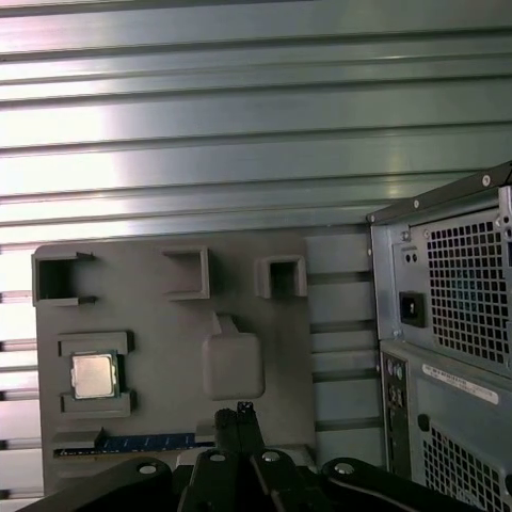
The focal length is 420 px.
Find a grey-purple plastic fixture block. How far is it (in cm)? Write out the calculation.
Position in the image: (230, 352)
Opposite edges: (203, 357), (262, 355)
Span in pixels = √((262 − 203)² + (357 − 355)²) = 59 px
Actual span ≈ 2.8 cm
Depth = focal length × actual span ÷ span in pixels = 420 × 2.8 ÷ 59 = 19.9 cm
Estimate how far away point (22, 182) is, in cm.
34.7
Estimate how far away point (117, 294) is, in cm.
33.8
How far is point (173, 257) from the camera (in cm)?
33.8
